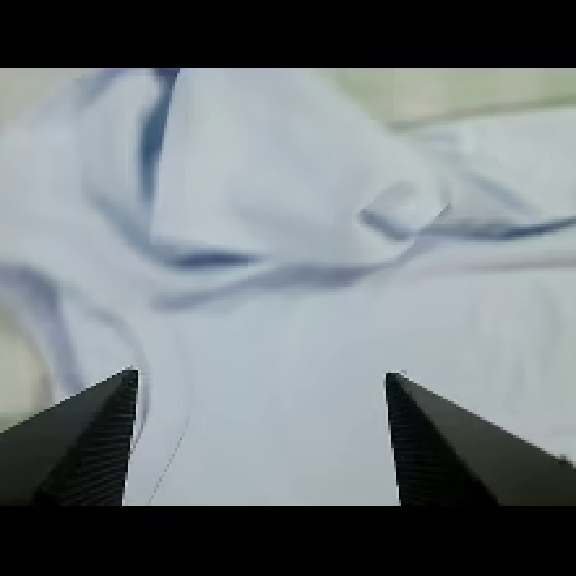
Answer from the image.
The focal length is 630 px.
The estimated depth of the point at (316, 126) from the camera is 36.2 centimetres.
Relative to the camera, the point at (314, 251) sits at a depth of 36.0 centimetres.
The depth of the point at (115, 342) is 31.9 centimetres.
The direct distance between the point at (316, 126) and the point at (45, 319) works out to 18.3 centimetres.
